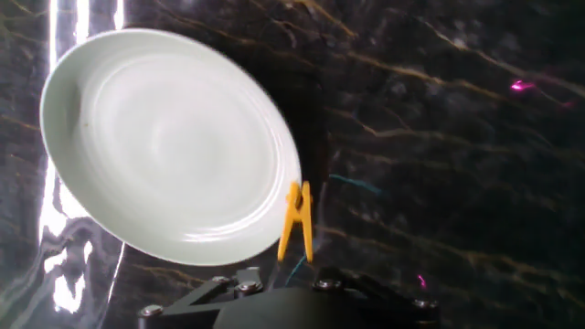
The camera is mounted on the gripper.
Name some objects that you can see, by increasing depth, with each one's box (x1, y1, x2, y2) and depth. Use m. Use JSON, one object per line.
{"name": "yellow clothespin", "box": [278, 182, 313, 262], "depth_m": 0.380}
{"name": "white plate", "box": [40, 29, 301, 265], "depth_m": 0.401}

